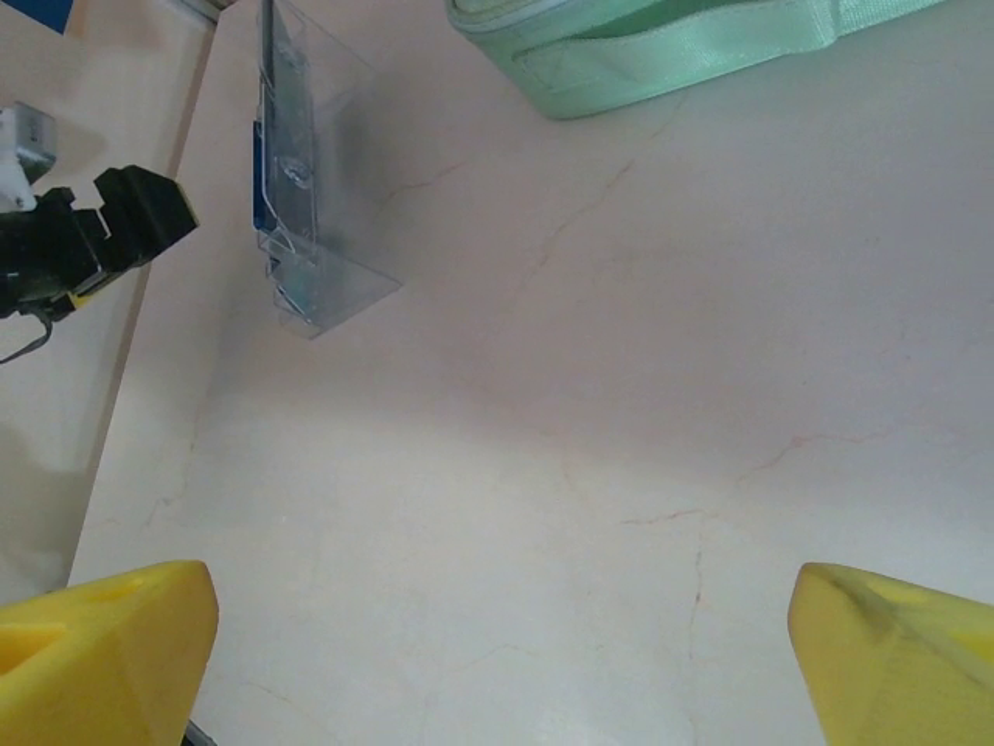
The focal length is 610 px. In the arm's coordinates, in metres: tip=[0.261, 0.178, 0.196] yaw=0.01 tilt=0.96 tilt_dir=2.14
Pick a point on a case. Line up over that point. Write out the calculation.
Case: pixel (701, 48)
Going straight down, the gripper lands at: (785, 574)
Offset right in the image ≈ 0.001 m
Offset up in the image ≈ 0.222 m
Image right, in the arm's axes = (cos(yaw), sin(yaw)) = (cos(0.01), sin(0.01)) = (1.000, 0.010)
Image up, in the arm's axes = (-sin(yaw), cos(yaw)) = (-0.010, 1.000)
Move = offset right × image right + offset up × image up = 0.001 × (1.000, 0.010) + 0.222 × (-0.010, 1.000) = (-0.001, 0.222) m
Goal = tip + move = (0.261, 0.178) + (-0.001, 0.222) = (0.260, 0.400) m
Distance to move = √((-0.001)² + 0.222²) = 0.222 m
Already lined up (within 0.02 m)? 0.222 ≥ 0.02, so no
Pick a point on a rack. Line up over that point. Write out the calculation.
Rack: pixel (302, 202)
Going straight down, the gripper lands at: (785, 574)
Offset right in the image ≈ -0.233 m
Offset up in the image ≈ 0.213 m
Image right, in the arm's axes = (cos(yaw), sin(yaw)) = (cos(0.01), sin(0.01)) = (1.000, 0.010)
Image up, in the arm's axes = (-sin(yaw), cos(yaw)) = (-0.010, 1.000)
Move = offset right × image right + offset up × image up = -0.233 × (1.000, 0.010) + 0.213 × (-0.010, 1.000) = (-0.235, 0.211) m
Goal = tip + move = (0.261, 0.178) + (-0.235, 0.211) = (0.026, 0.389) m
Distance to move = √((-0.235)² + 0.211²) = 0.316 m
Already lined up (within 0.02 m)? 0.316 ≥ 0.02, so no
